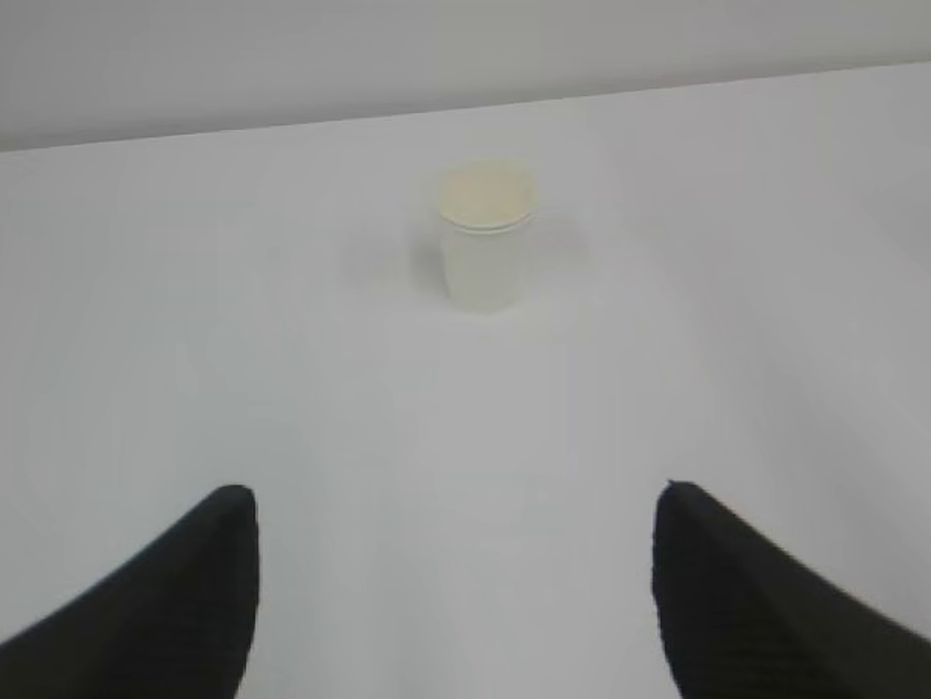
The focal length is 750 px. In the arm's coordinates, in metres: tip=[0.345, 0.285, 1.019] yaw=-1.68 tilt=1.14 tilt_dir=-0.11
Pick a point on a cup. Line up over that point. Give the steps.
Cup: at (485, 234)
Where the gripper would land: below the image
Error right in the image ≈ 0.022 m
Error up in the image ≈ 0.319 m
Image right, in the arm's axes = (cos(yaw), sin(yaw)) = (cos(-1.68), sin(-1.68)) = (-0.109, -0.994)
Image up, in the arm's axes = (-sin(yaw), cos(yaw)) = (0.994, -0.109)
Move = error right * image right + error up * image up = 0.022 * (-0.109, -0.994) + 0.319 * (0.994, -0.109) = (0.315, -0.057) m
New position = tip + move = (0.345, 0.285) + (0.315, -0.057) = (0.660, 0.228) m
Distance to move = sqrt(0.315^2 + (-0.057)^2) = 0.320 m
Lined up already (within 0.02 m)? 0.320 >= 0.02, so no
